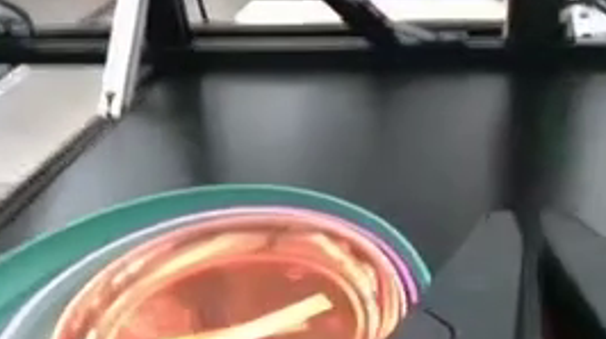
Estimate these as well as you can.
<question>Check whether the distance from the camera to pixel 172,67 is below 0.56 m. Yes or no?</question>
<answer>no</answer>
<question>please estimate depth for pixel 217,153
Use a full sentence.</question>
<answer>From the lens, pixel 217,153 is about 0.587 m away.</answer>
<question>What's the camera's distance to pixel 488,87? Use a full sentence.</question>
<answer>In this image, the depth of pixel 488,87 is roughly 0.616 m.</answer>
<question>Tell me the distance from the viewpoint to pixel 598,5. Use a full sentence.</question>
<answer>Measured from the camera, pixel 598,5 is 0.646 m away.</answer>
